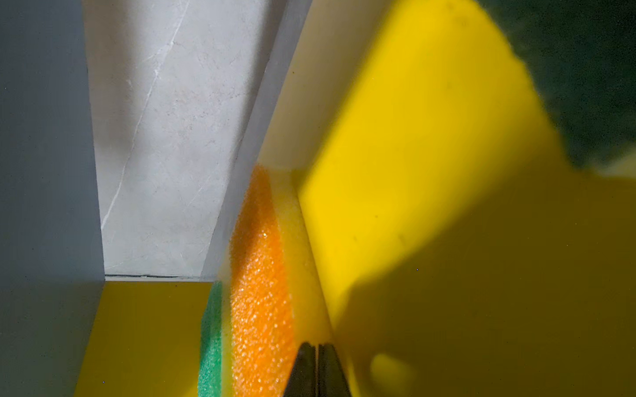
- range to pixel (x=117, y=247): 58.7 centimeters.
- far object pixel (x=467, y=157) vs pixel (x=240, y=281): Pixel (x=240, y=281).
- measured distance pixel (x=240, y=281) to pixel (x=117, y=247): 55.1 centimeters.
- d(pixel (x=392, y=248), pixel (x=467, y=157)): 3.3 centimeters.
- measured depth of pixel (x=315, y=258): 13.2 centimeters.
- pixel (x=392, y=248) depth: 9.0 centimeters.
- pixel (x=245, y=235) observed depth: 16.6 centimeters.
